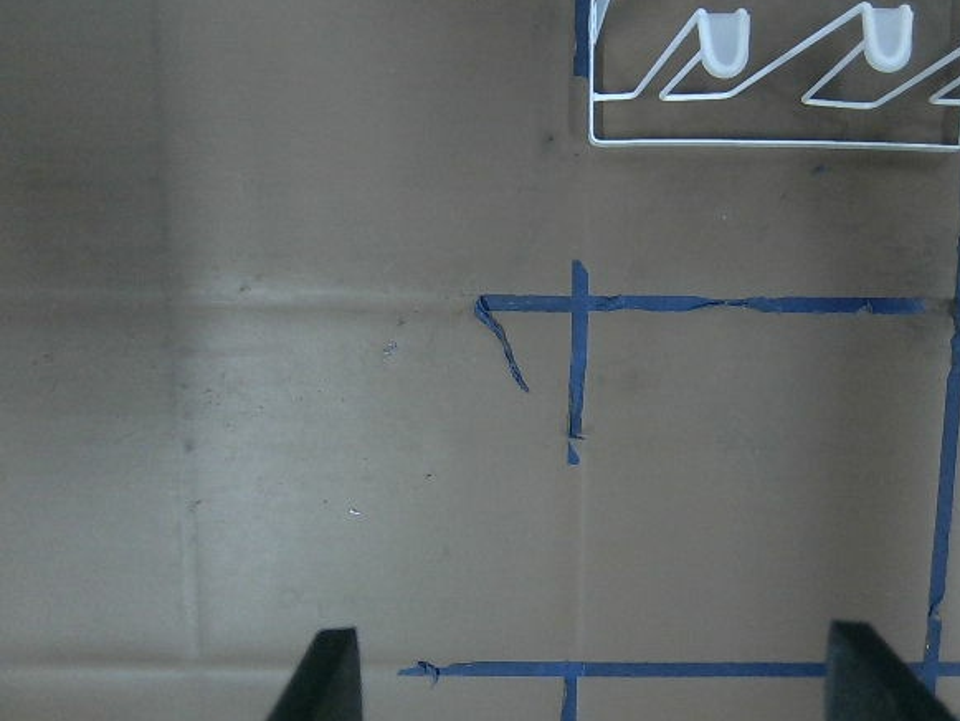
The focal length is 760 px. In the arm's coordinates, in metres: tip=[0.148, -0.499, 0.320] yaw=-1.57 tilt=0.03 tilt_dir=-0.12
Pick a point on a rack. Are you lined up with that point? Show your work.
Rack: pixel (721, 35)
Going straight down, the gripper lands at: (550, 427)
Error right in the picture ≈ 0.066 m
Error up in the picture ≈ 0.179 m
Picture right, in the arm's axes = (cos(yaw), sin(yaw)) = (cos(-1.57), sin(-1.57)) = (0.001, -1.000)
Picture up, in the arm's axes = (-sin(yaw), cos(yaw)) = (1.000, 0.001)
Move = error right × picture right + error up × picture up = 0.066 × (0.001, -1.000) + 0.179 × (1.000, 0.001) = (0.179, -0.066) m
Goal = tip + move = (0.148, -0.499) + (0.179, -0.066) = (0.327, -0.565) m
Length of the move = √(0.179² + (-0.066)²) = 0.191 m
Lined up (within 0.02 m)? 0.191 ≥ 0.02, so no
